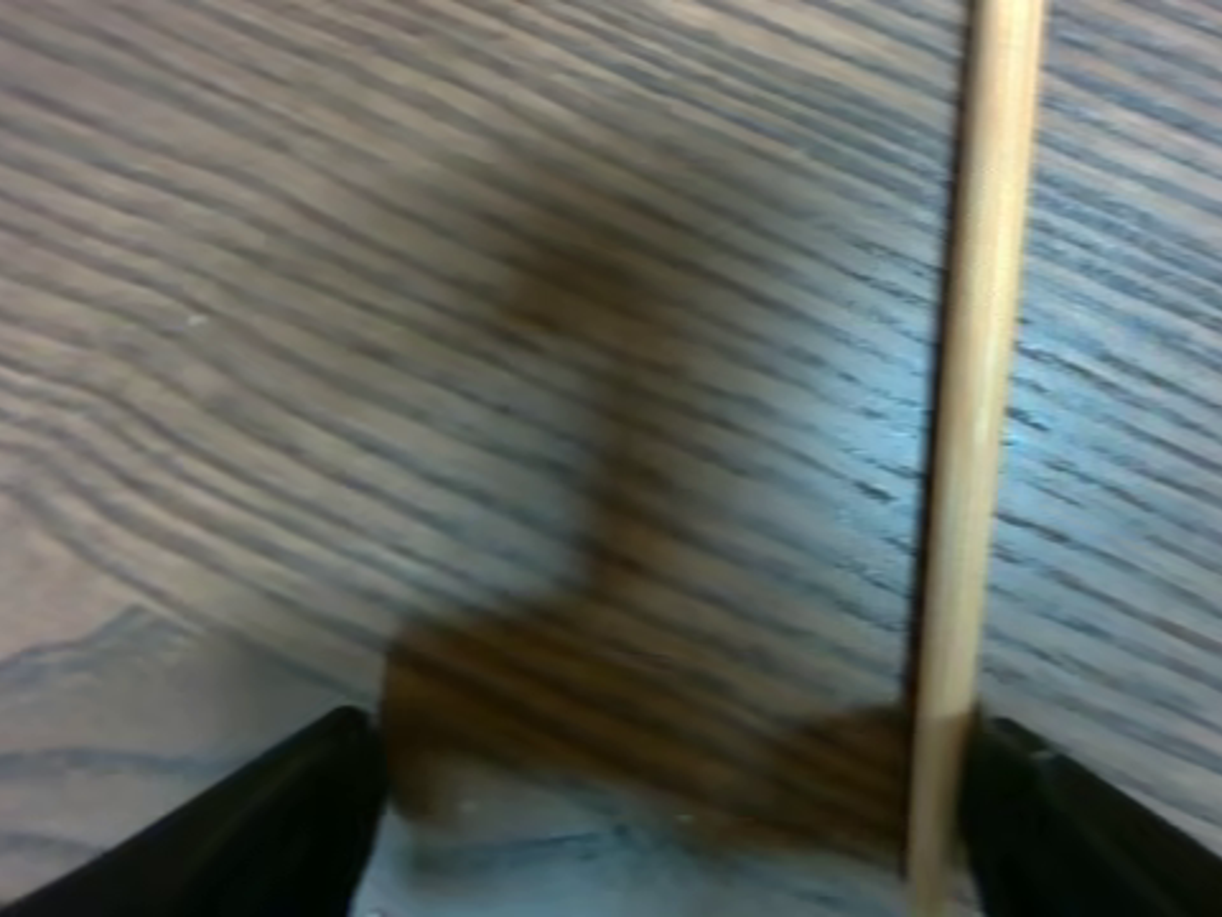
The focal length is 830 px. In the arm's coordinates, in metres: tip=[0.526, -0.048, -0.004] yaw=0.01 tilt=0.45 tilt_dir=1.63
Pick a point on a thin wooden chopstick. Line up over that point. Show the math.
Thin wooden chopstick: pixel (991, 77)
Going straight down, the gripper lands at: (667, 740)
Gap right in the image ≈ 0.037 m
Gap up in the image ≈ 0.078 m
Image right, in the arm's axes = (cos(yaw), sin(yaw)) = (cos(0.01), sin(0.01)) = (1.000, 0.010)
Image up, in the arm's axes = (-sin(yaw), cos(yaw)) = (-0.010, 1.000)
Move = gap right · image right + gap up · image up = 0.037 · (1.000, 0.010) + 0.078 · (-0.010, 1.000) = (0.036, 0.078) m
New position = tip + move = (0.526, -0.048) + (0.036, 0.078) = (0.562, 0.030) m
Distance to move = √(0.036² + 0.078²) = 0.086 m
Already lined up (within 0.02 m)? 0.086 ≥ 0.02, so no
